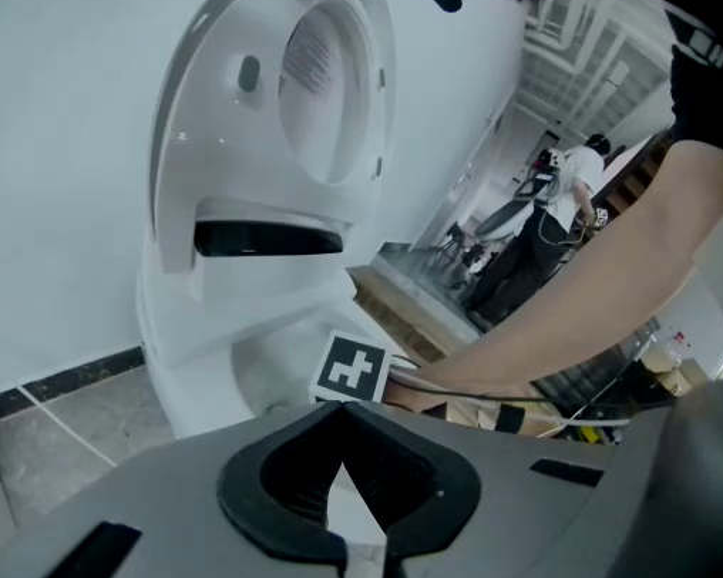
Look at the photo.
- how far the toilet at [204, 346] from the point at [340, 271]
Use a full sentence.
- A straight line from the toilet at [204, 346] to the point at [340, 271] would be 0.328 m long.
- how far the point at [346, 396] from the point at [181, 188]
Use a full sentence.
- A straight line from the point at [346, 396] to the point at [181, 188] would be 0.233 m long.
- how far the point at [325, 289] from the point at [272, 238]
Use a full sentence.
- A straight line from the point at [325, 289] to the point at [272, 238] would be 0.160 m long.
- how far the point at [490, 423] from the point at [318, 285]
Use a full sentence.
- A straight line from the point at [490, 423] to the point at [318, 285] would be 1.333 m long.
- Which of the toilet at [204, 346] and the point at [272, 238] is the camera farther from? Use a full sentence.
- Of the toilet at [204, 346] and the point at [272, 238], the camera is farther from the point at [272, 238].
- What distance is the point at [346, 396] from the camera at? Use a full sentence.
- The z-distance from the camera to the point at [346, 396] is 0.173 m.
